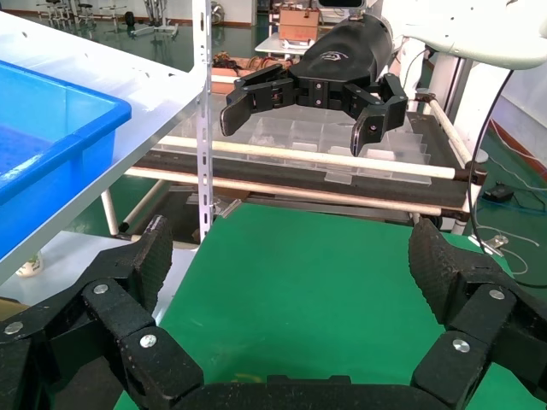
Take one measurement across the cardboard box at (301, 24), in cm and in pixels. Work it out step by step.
Physical size: about 31.8 cm
Edges: (280, 23), (318, 26)
Size in the image = sqrt((318 - 280)^2 + (26 - 23)^2) = 38 px
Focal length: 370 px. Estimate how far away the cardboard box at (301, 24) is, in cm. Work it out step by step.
Depth = focal length * physical size / size in the image = 370 * 31.8 / 38 = 309.6 cm
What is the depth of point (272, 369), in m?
0.521
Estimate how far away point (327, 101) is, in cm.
32.7
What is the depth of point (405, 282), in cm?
68.9
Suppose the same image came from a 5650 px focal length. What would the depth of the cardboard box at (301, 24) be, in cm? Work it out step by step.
Depth = focal length * physical size / size in the image = 5650 * 31.8 / 38 = 4728.2 cm
